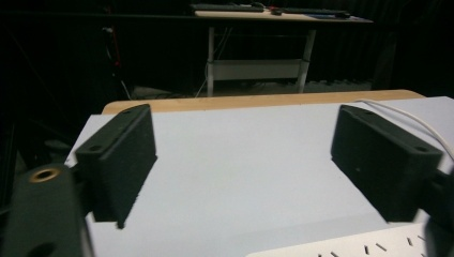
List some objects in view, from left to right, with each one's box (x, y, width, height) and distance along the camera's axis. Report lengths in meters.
- white desk: [89, 97, 365, 160], 0.293 m
- white desk: [195, 10, 177, 86], 1.869 m

